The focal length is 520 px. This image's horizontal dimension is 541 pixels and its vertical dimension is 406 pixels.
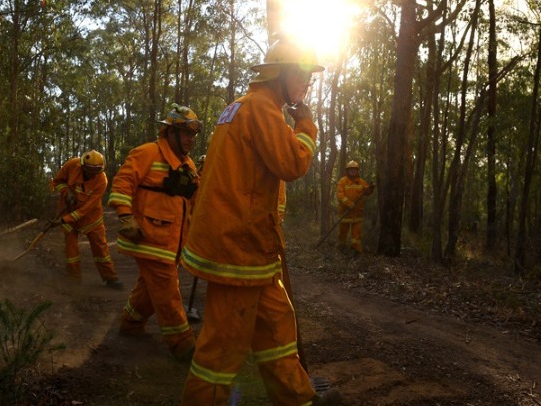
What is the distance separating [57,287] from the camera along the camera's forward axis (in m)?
6.85

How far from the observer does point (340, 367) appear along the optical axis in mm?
4312

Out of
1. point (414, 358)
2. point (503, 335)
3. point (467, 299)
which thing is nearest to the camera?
point (414, 358)

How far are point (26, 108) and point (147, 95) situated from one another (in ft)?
32.2

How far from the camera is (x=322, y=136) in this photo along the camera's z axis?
24465mm

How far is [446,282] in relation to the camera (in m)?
8.01

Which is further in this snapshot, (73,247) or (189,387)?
(73,247)

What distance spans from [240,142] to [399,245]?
8735mm

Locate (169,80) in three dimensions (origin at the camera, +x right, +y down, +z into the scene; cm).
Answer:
(-558, -678, 2884)

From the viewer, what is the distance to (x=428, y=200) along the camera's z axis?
4149 cm

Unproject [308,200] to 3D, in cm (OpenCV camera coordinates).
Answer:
(198, -11, 2725)

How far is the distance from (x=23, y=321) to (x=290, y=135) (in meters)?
3.86

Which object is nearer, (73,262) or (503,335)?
(503,335)

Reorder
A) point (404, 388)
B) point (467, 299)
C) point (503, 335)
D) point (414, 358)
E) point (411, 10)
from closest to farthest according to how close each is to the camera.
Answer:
point (404, 388) < point (414, 358) < point (503, 335) < point (467, 299) < point (411, 10)

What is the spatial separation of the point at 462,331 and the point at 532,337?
718mm

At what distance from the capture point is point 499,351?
4.89 meters

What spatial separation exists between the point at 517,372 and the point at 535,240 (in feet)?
45.3

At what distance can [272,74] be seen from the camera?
9.67 ft

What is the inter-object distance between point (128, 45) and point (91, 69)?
3.07 meters

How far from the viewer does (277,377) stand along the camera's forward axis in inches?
112

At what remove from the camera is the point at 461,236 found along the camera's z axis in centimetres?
1754

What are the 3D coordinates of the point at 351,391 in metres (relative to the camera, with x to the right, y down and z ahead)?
(0.59, 1.38, 3.79)

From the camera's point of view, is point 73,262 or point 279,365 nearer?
point 279,365
